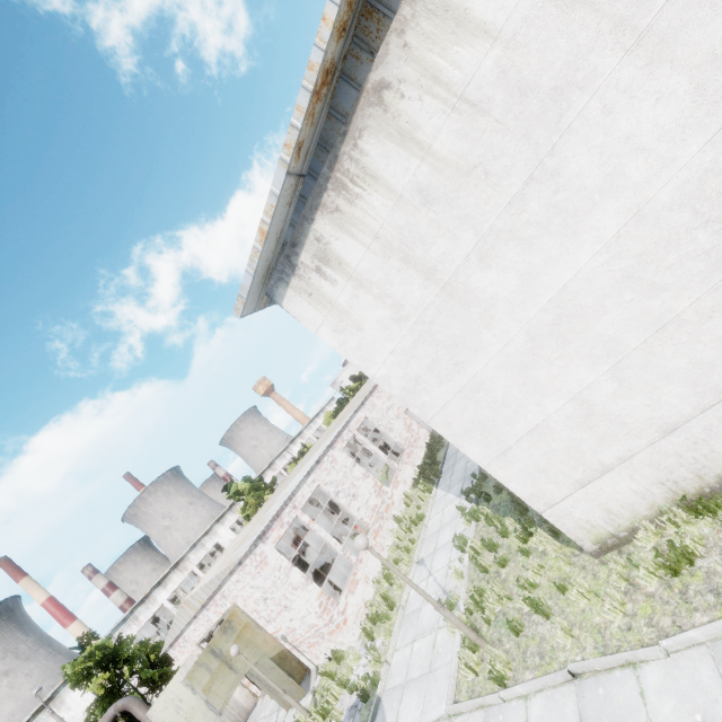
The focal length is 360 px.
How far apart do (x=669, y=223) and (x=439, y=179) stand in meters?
2.98

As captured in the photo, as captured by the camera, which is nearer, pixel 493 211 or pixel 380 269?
pixel 493 211

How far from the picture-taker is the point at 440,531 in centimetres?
1296

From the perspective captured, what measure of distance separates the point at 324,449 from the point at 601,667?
548 inches

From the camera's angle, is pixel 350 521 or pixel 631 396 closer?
pixel 631 396

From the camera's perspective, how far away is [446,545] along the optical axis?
39.1ft

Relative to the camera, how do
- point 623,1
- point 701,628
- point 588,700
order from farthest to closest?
point 588,700 > point 701,628 > point 623,1

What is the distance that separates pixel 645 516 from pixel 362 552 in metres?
11.8

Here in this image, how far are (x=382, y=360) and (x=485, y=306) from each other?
205 centimetres

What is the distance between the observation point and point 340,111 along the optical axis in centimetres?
543

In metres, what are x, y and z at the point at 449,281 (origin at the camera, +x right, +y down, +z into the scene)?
(1.41, -1.27, 5.76)

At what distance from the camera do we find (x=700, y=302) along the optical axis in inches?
186

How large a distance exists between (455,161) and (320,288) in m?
2.97

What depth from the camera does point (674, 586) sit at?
522 cm

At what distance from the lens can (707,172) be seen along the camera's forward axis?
13.9 ft

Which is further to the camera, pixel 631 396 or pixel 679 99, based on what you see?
pixel 631 396

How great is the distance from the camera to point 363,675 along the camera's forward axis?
34.0 ft

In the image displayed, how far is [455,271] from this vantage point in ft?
18.6

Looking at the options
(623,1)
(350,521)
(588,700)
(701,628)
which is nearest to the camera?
(623,1)

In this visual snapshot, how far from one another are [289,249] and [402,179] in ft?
7.68

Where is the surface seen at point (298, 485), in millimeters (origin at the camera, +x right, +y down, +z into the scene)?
(-2775, 5525, 16000)

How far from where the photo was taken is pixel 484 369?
609 centimetres

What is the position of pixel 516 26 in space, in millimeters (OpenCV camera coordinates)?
(1882, -4057, 4379)
